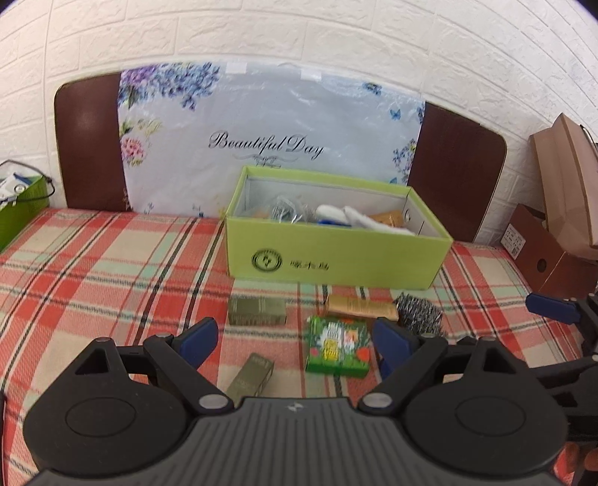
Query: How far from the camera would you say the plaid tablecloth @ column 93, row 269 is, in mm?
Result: ~308 mm
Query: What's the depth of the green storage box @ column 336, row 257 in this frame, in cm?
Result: ~32.3 cm
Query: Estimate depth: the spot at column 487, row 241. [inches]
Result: ~21.8 in
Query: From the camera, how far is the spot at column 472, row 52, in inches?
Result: ~12.3 in
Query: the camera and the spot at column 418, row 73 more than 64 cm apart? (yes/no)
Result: no
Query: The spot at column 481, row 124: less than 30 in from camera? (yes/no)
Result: yes
